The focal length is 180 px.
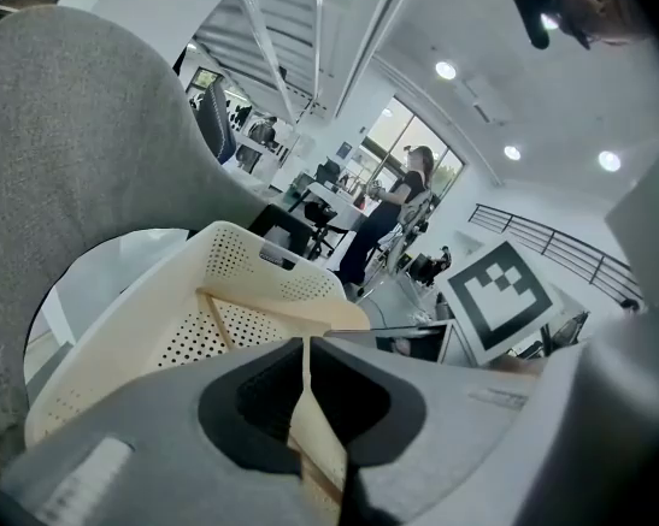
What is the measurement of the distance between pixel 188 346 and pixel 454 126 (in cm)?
727.5

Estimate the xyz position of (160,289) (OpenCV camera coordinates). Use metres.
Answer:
(-0.182, 0.033, 0.150)

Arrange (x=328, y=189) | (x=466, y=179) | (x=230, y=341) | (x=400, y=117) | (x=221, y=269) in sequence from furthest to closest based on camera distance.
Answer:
(x=466, y=179), (x=400, y=117), (x=328, y=189), (x=221, y=269), (x=230, y=341)

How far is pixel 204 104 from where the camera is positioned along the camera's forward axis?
0.30m

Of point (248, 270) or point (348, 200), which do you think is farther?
point (348, 200)

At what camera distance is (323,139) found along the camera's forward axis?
435.4cm

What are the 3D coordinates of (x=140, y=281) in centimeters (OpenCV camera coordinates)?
(-16.4, 2.0, 11.0)

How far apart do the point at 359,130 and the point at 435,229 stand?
4.02 meters

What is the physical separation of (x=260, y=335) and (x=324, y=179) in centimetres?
215.2

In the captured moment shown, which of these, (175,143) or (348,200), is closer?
(175,143)

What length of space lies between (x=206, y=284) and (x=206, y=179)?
195 millimetres

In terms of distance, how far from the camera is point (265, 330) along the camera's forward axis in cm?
32.5

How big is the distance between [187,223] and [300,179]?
4913mm

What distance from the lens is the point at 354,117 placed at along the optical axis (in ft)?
13.76

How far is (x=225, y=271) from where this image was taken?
31.0cm

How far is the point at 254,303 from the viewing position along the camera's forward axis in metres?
0.35

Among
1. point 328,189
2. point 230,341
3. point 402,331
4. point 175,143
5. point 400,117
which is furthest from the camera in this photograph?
point 400,117

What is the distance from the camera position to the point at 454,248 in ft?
20.02

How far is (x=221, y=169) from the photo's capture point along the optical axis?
25.8cm

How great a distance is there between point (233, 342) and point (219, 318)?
0.05 meters

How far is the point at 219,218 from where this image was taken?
30.2 centimetres

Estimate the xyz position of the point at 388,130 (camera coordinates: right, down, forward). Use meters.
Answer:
(1.883, -3.956, 4.624)
